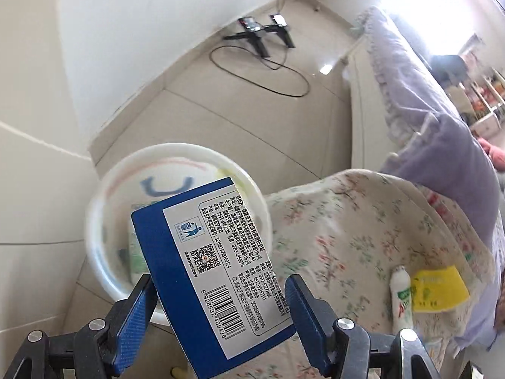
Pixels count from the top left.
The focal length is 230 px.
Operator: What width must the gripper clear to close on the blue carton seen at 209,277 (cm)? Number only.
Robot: 5.8
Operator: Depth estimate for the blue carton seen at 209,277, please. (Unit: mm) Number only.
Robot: 107
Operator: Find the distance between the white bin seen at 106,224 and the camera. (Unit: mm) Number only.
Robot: 238
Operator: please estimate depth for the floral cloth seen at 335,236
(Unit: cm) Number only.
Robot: 26.5
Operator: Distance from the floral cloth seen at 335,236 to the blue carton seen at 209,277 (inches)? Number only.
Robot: 8.5
